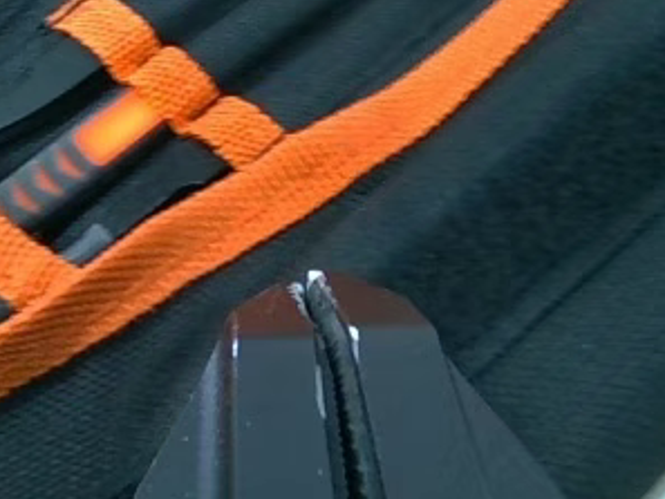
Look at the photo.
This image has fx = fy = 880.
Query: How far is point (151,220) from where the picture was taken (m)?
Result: 0.129 metres
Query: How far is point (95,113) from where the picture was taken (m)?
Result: 0.144 metres
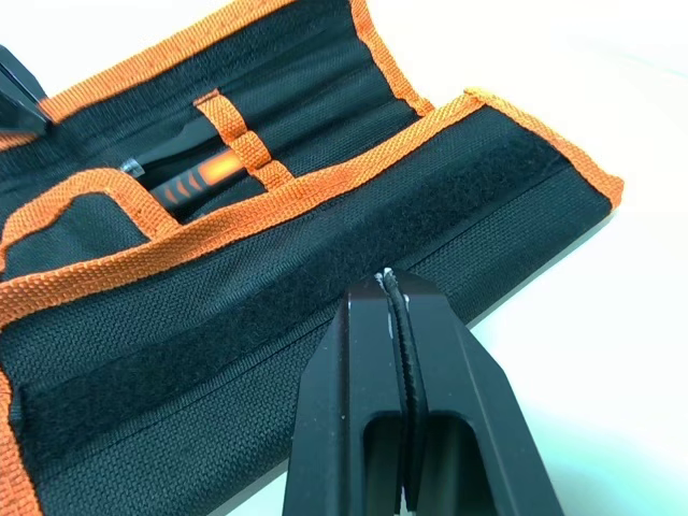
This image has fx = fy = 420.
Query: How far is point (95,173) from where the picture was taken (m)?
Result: 0.127 metres
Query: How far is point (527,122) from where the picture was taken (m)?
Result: 0.127 metres
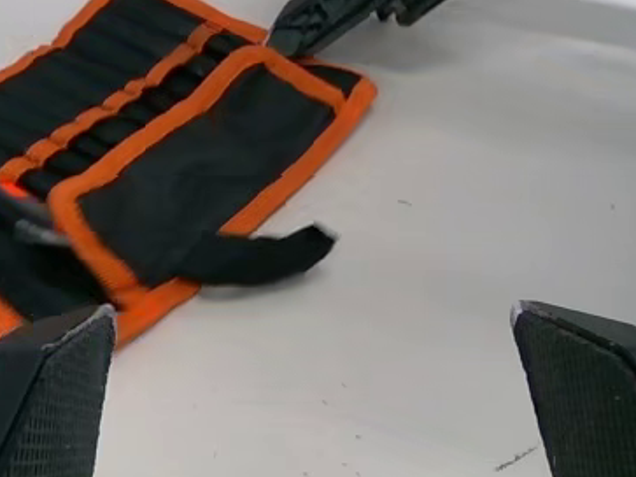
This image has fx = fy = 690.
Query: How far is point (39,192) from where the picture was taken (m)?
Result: 0.253 metres
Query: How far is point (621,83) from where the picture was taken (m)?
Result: 0.338 metres
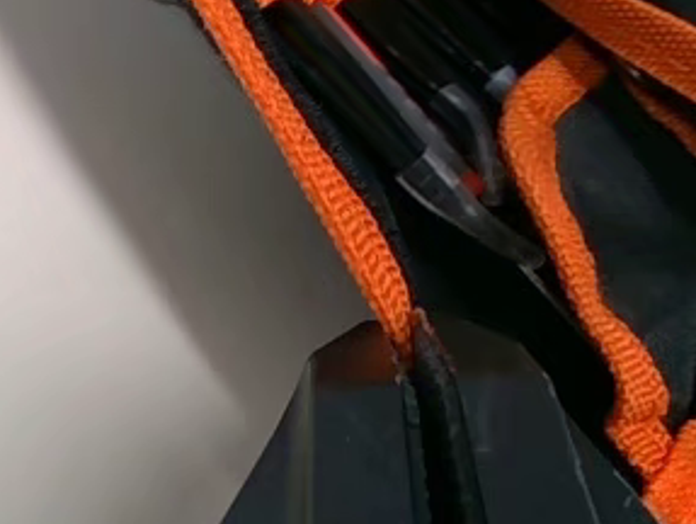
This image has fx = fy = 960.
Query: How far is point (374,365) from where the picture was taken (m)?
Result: 0.082 metres
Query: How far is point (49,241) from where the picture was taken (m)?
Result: 0.124 metres
